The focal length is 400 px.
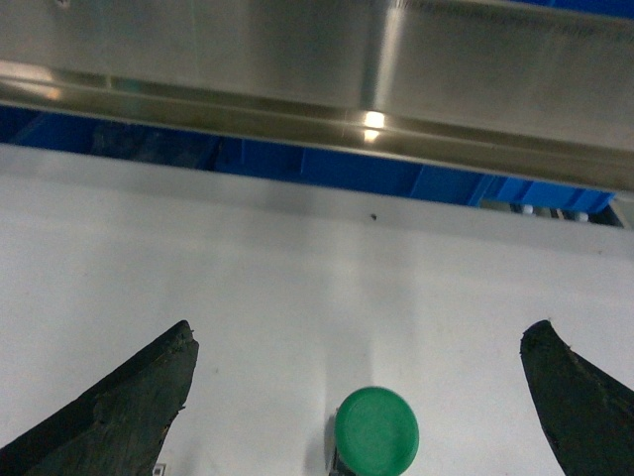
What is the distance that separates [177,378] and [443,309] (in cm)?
23.3

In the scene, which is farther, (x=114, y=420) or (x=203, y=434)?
(x=203, y=434)

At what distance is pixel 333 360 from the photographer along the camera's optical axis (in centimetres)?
26.2

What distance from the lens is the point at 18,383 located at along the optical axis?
0.240m

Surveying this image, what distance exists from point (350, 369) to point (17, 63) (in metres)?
0.272

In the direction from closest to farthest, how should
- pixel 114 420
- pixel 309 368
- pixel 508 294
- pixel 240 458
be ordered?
pixel 114 420, pixel 240 458, pixel 309 368, pixel 508 294

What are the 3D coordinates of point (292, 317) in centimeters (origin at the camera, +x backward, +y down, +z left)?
(-27.6, 4.9, 2.1)

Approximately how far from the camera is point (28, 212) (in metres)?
0.305

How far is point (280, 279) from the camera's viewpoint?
0.957 ft

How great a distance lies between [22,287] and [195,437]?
0.525 ft

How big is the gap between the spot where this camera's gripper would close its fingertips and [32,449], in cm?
6.7

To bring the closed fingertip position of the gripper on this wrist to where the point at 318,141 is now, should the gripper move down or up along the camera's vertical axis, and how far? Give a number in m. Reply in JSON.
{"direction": "up", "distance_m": 0.091}

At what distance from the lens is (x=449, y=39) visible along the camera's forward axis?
0.654 ft

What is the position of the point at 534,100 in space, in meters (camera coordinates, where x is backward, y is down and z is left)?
(-0.221, -0.080, -0.116)

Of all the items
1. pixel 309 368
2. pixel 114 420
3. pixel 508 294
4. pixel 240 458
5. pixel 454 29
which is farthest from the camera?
pixel 508 294

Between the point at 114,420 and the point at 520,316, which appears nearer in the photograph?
the point at 114,420

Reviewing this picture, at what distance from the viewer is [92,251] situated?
0.291 metres

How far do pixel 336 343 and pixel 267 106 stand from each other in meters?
0.158

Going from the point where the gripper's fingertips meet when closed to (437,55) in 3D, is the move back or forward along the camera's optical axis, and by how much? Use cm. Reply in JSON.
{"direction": "forward", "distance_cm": 10.5}

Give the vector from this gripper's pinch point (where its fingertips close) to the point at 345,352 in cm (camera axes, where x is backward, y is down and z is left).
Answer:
(-16.4, 4.7, -0.5)

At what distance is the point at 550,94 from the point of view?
0.217m

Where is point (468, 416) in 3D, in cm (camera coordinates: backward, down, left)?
(-24.9, 10.5, -9.0)

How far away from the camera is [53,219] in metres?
0.303

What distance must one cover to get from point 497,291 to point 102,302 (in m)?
0.282

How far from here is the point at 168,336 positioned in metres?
0.093

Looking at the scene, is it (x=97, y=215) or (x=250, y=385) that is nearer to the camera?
(x=250, y=385)

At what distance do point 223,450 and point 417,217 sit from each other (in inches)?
8.65
